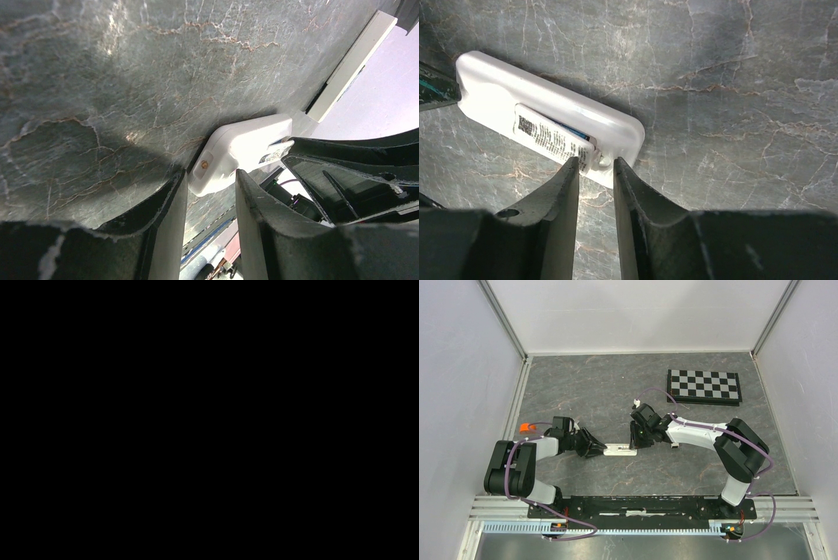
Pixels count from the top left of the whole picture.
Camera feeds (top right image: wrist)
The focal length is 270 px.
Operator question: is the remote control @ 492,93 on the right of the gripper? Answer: nope
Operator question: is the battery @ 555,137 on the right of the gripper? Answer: nope
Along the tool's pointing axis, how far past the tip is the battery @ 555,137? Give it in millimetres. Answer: 16
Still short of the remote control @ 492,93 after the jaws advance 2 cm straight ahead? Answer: yep
